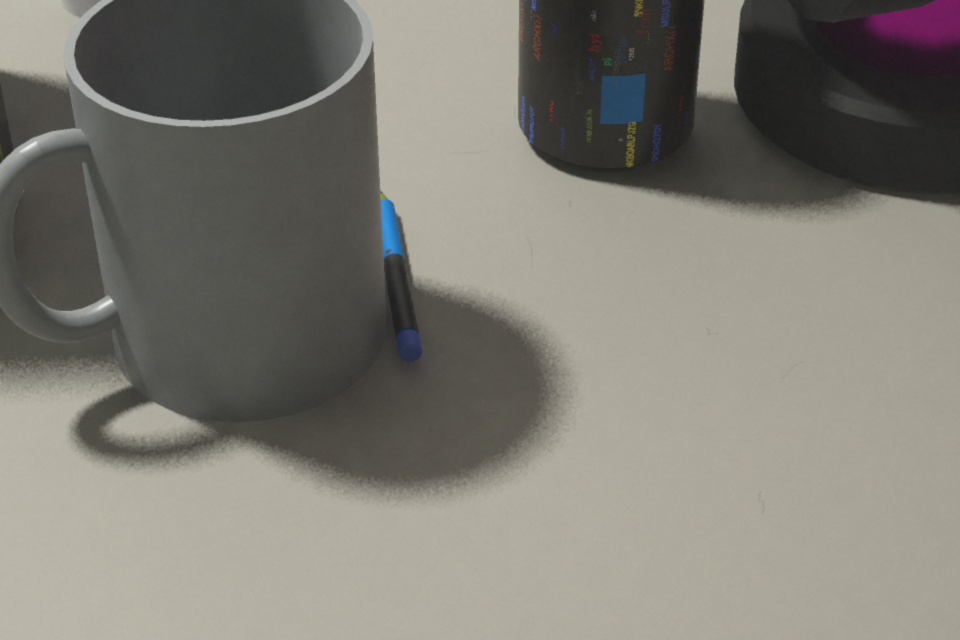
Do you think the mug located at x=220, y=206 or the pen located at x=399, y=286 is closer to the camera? The mug.
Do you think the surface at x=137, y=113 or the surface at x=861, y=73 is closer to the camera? The surface at x=137, y=113.
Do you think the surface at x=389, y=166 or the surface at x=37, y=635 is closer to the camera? The surface at x=37, y=635.
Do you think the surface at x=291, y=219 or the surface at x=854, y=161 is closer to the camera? The surface at x=291, y=219.
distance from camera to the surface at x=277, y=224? 53.7 cm.
